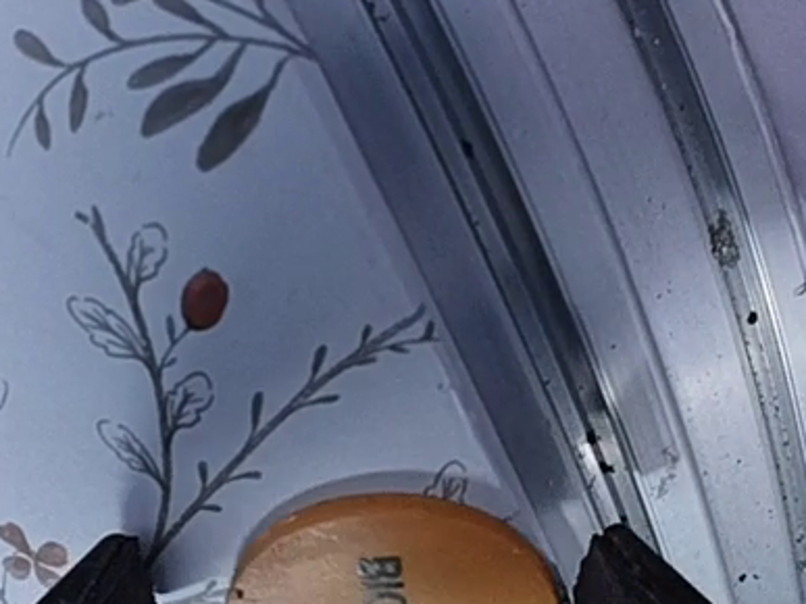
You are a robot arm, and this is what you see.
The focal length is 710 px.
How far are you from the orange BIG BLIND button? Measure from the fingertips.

0.006 meters.

